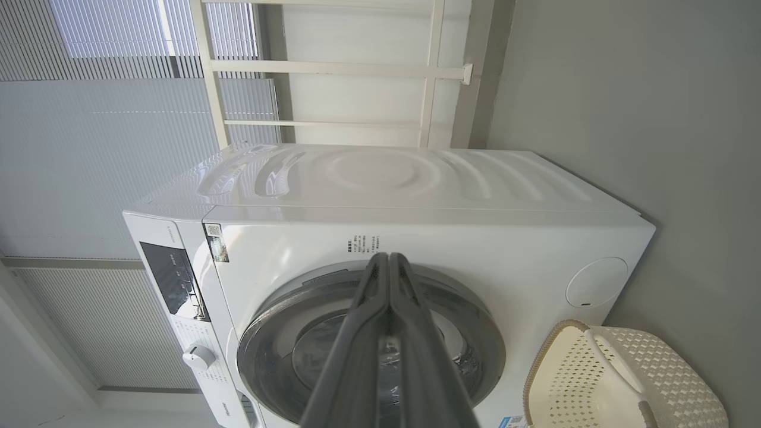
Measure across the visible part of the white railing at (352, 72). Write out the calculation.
Real size ≈ 88.9 cm
Edge pixels: (204, 74), (471, 72)
Apparent size = √((471 - 204)² + (74 - 72)²) = 267 px
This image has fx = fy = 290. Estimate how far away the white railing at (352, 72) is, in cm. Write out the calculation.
Distance from the camera = focal length · real size / apparent size = 290 · 88.9 / 267 = 96.6 cm
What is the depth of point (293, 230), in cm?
39.7
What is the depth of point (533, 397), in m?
0.553
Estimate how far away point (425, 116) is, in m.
1.097
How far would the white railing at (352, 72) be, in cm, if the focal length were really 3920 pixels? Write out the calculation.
Distance from the camera = focal length · real size / apparent size = 3920 · 88.9 / 267 = 1305.2 cm
